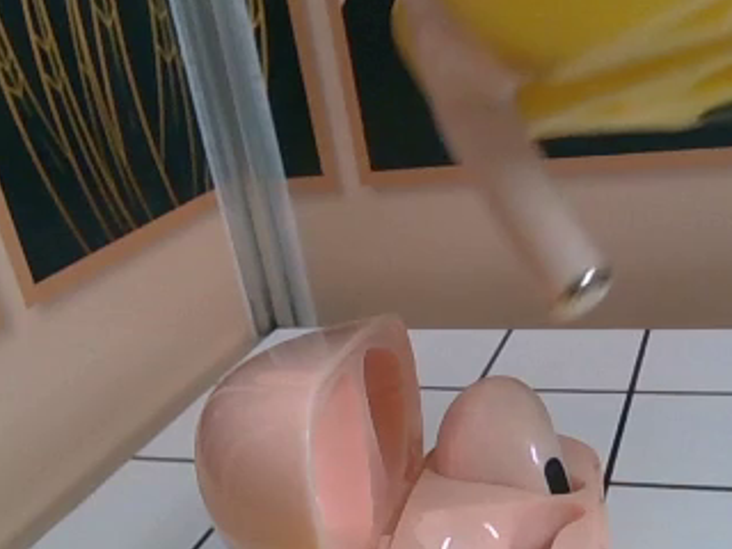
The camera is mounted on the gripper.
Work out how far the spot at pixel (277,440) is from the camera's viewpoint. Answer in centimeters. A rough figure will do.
Seen from the camera, the spot at pixel (277,440) lies at a depth of 8cm.

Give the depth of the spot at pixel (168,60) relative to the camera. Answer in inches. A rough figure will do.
In this image, the depth of the spot at pixel (168,60) is roughly 28in.

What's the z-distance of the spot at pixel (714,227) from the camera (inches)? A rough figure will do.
Relative to the camera, the spot at pixel (714,227) sits at a depth of 25in.

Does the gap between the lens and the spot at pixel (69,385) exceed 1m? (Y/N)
N

